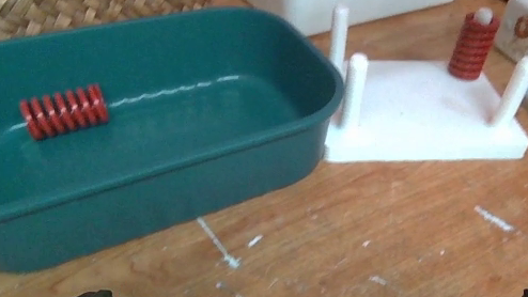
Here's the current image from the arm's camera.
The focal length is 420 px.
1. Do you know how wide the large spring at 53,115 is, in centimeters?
around 2.7 cm
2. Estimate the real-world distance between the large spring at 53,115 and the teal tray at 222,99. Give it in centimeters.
around 12.3 cm
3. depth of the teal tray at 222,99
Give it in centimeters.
around 34.8 cm
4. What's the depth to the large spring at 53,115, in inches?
around 11.4 in
